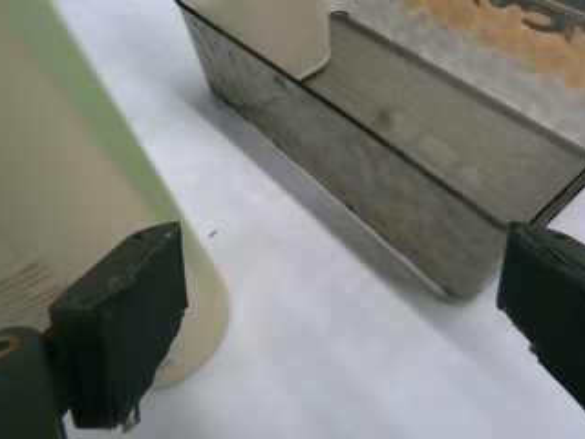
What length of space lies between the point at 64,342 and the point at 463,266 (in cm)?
16.4

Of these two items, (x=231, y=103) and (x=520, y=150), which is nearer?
(x=520, y=150)

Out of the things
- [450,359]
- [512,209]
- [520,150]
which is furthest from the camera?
[520,150]

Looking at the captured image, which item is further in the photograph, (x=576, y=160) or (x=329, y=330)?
(x=576, y=160)

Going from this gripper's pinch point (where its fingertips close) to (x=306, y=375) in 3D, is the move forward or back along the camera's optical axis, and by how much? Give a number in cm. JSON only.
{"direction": "forward", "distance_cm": 8.9}

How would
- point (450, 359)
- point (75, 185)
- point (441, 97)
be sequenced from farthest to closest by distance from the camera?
point (441, 97) → point (450, 359) → point (75, 185)

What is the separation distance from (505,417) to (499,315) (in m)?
0.050

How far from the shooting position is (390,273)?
225 mm

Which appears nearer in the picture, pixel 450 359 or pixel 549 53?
pixel 450 359

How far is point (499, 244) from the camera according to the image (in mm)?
152

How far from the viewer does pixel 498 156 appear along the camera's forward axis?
261mm

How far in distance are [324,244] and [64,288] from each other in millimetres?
155

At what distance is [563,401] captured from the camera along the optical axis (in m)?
0.182

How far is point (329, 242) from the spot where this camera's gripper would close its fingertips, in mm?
129

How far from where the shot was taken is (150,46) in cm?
37.3

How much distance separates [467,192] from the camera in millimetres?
248

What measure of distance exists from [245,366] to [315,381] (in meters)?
0.037

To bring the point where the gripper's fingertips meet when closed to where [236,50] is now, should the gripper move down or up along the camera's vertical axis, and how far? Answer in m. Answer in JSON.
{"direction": "up", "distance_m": 0.108}

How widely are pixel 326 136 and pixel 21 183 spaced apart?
5.97 inches

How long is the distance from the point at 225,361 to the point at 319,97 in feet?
0.471

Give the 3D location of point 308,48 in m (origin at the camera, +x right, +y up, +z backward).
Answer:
(0.012, 0.128, -0.297)

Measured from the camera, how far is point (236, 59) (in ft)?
0.802

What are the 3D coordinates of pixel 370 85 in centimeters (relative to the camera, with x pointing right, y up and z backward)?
(6.2, 10.6, -31.1)

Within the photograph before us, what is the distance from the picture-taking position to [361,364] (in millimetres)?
201

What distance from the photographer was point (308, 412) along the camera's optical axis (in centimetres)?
19.2

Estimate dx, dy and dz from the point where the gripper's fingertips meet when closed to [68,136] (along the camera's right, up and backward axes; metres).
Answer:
(-0.064, 0.027, 0.020)

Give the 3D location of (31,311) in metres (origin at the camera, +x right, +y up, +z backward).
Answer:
(-0.065, -0.023, -0.100)
